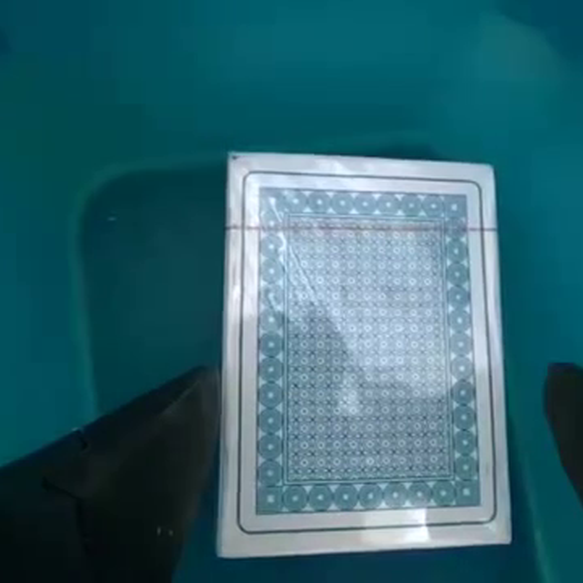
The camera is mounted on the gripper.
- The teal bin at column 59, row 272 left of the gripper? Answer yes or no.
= yes
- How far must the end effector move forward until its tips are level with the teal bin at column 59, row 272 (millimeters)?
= 22
